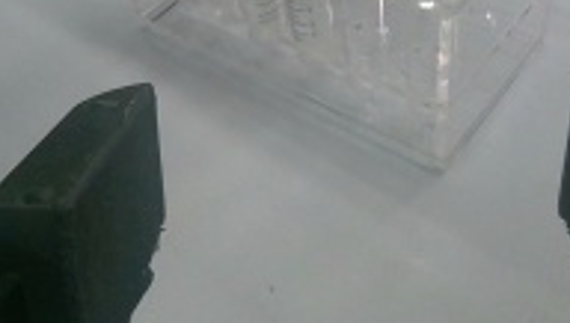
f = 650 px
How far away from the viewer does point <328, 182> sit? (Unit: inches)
8.8 in.

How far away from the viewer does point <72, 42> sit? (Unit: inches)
11.4 in.

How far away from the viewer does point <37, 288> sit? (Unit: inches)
2.9 in.

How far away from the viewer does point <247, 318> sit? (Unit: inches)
7.7 in.

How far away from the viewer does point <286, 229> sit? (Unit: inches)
8.4 in.

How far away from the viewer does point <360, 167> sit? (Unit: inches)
8.9 in.

